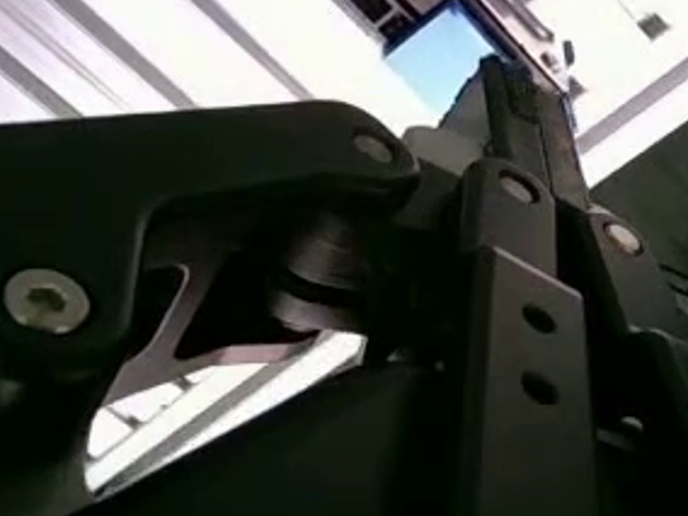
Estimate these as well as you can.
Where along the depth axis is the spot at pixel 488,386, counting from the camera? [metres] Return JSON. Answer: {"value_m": 0.08}
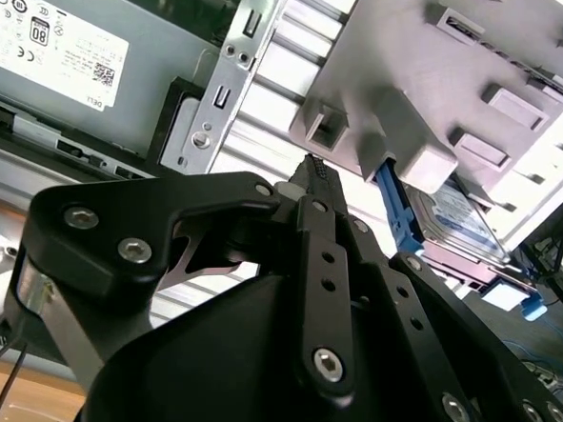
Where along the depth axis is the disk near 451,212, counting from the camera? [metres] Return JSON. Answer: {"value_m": 0.30}
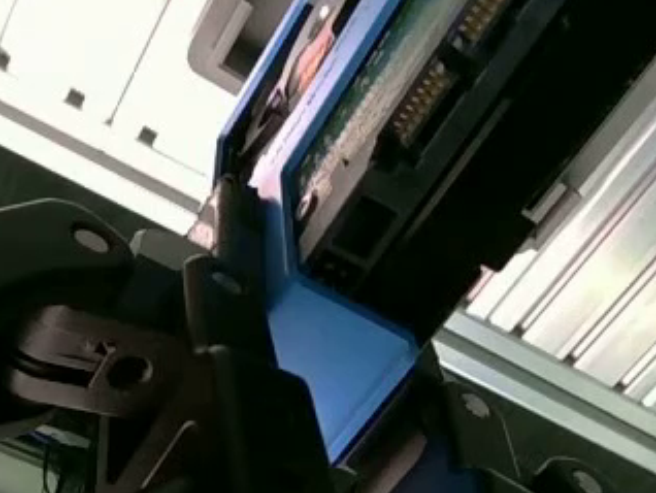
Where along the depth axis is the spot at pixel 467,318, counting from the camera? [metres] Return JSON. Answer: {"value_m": 0.47}
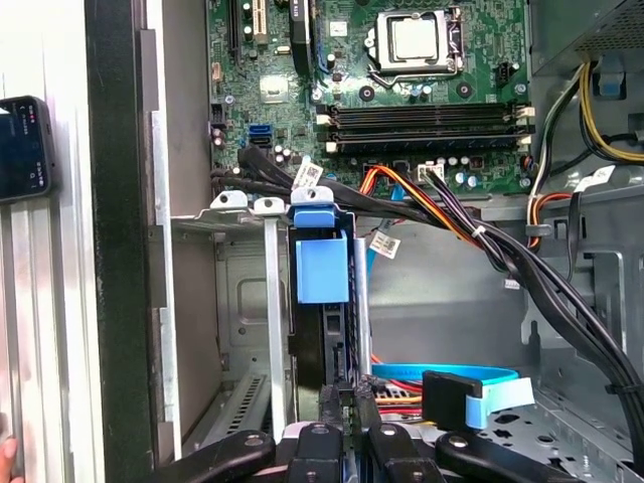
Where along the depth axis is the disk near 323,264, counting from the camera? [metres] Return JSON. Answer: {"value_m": 0.16}
